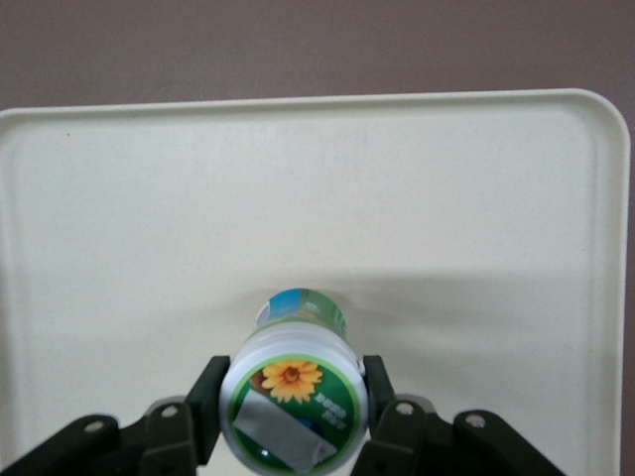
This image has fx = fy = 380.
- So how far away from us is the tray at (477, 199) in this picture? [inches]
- 9.1 inches.
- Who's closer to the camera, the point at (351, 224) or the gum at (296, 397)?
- The gum at (296, 397).
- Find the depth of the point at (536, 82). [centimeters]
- 22.7 centimeters.
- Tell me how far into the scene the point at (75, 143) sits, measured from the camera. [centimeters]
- 23.4 centimeters.
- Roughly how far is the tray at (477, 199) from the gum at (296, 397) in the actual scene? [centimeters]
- 16.3 centimeters.
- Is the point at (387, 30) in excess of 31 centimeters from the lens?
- No.
